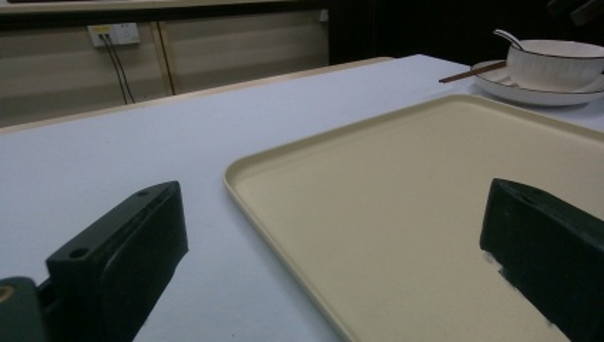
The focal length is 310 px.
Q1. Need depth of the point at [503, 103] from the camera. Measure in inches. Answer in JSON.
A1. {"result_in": 17.2}

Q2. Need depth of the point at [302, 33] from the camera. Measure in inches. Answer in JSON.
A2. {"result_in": 70.3}

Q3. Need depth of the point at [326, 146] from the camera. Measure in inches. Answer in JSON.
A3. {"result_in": 13.1}

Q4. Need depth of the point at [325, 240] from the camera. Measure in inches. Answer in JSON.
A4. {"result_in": 8.7}

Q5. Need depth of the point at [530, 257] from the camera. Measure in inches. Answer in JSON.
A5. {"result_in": 2.9}

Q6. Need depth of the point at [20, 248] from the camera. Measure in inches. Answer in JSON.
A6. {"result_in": 8.7}

